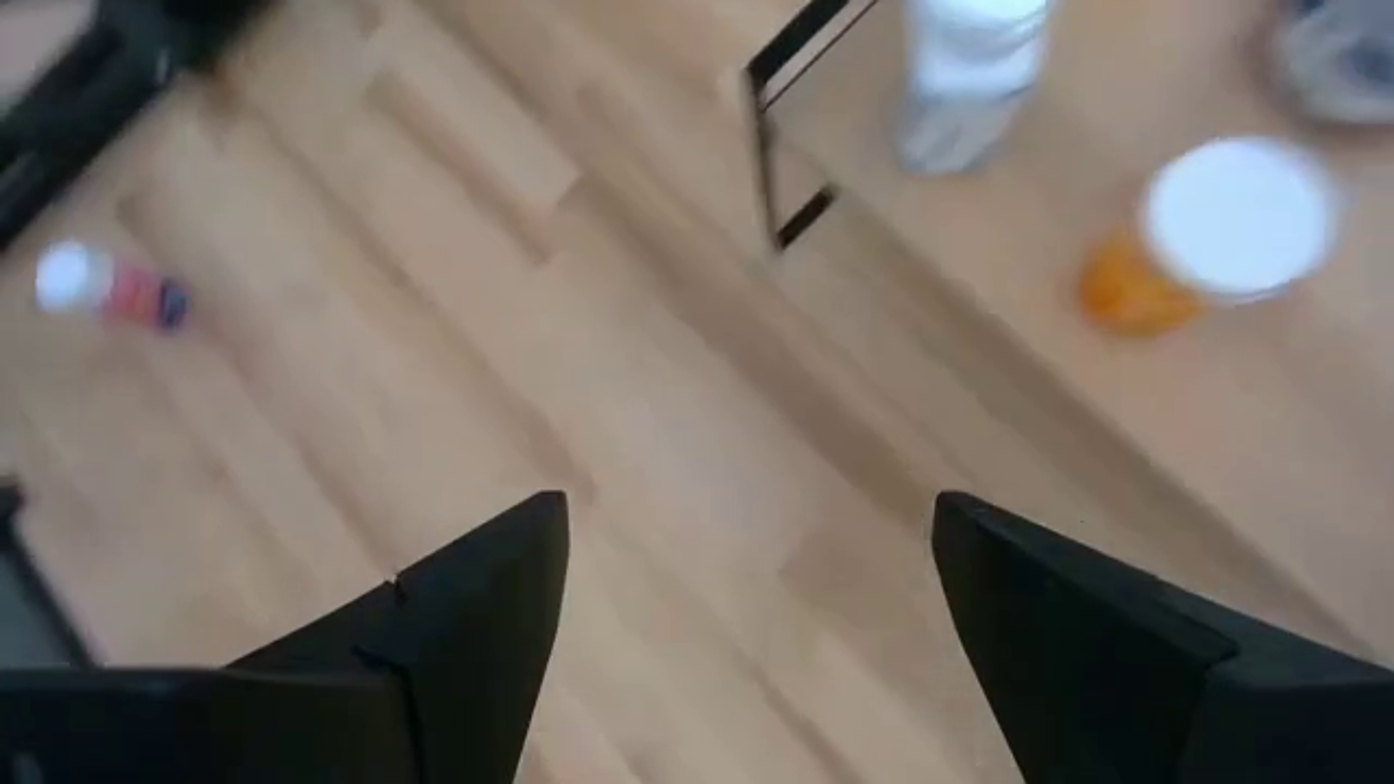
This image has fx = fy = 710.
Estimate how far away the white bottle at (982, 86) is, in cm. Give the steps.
Real size: about 3.8 cm
Endpoints: (906, 82), (1028, 89)
Size in pixels = sqrt((1028 - 906)^2 + (89 - 82)^2) = 122 px
Depth = focal length * real size / size in pixels = 710 * 3.8 / 122 = 22.1 cm
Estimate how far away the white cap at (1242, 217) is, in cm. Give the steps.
Real size: about 4.6 cm
Endpoints: (1206, 144), (1278, 288)
Size in pixels = sqrt((1278 - 1206)^2 + (288 - 144)^2) = 161 px
Depth = focal length * real size / size in pixels = 710 * 4.6 / 161 = 20.3 cm
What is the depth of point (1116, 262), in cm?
23.4
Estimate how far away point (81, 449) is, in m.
0.51
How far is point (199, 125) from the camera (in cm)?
53.4
